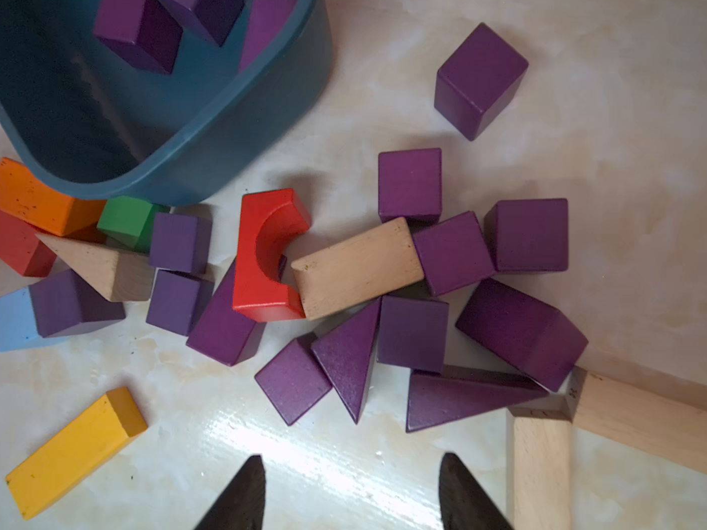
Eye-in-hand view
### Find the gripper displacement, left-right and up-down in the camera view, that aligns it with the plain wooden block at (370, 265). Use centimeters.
Shift it 1.0 centimeters right and 2.4 centimeters up.

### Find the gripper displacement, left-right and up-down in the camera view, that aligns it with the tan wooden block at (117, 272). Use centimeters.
Shift it 12.9 centimeters left and 1.1 centimeters up.

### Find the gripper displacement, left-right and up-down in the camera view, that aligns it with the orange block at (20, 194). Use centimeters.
Shift it 19.5 centimeters left and 4.3 centimeters up.

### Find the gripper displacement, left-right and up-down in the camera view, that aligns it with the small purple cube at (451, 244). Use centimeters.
Shift it 4.6 centimeters right and 3.4 centimeters up.

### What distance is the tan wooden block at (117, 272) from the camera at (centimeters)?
Estimated at 18.5 centimeters.

